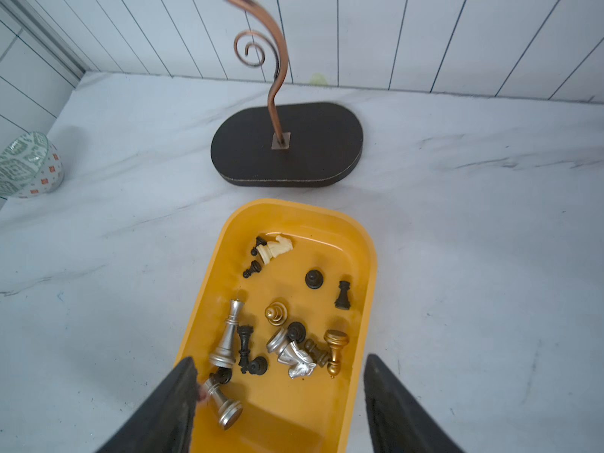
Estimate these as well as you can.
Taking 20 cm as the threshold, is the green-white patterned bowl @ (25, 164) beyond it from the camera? yes
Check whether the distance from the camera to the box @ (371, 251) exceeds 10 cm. yes
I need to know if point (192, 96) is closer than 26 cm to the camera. no
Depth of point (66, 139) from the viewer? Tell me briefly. The camera is 46.0 cm from point (66, 139).
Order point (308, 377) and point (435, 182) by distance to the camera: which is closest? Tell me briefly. Point (308, 377) is closer.
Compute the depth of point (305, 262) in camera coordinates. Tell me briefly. Roughly 31.2 cm.
